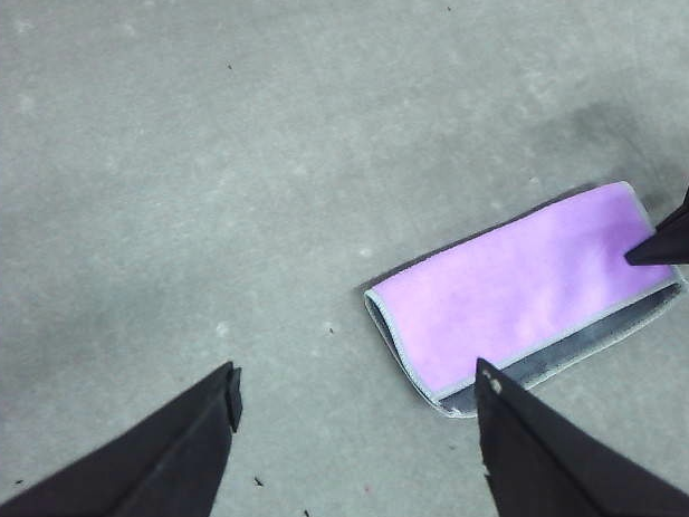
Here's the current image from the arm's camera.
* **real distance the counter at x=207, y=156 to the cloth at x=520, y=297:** 28 centimeters
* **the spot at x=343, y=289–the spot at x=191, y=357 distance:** 12 centimeters
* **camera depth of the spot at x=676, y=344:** 43 centimeters
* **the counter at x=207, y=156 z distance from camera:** 42 centimeters
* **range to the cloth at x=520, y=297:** 41 centimeters
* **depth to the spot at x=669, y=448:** 40 centimeters
